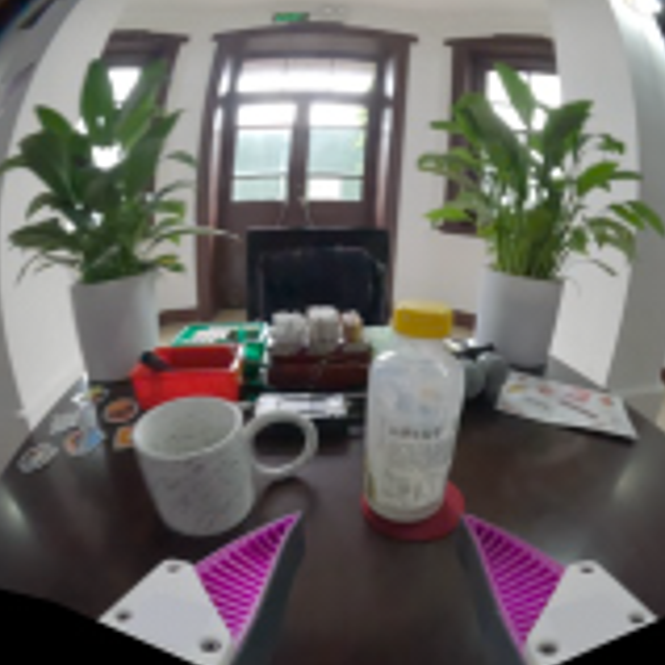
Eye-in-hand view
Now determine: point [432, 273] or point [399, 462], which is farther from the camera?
point [432, 273]
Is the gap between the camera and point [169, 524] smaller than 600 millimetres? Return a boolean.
True
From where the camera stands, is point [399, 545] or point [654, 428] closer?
point [399, 545]
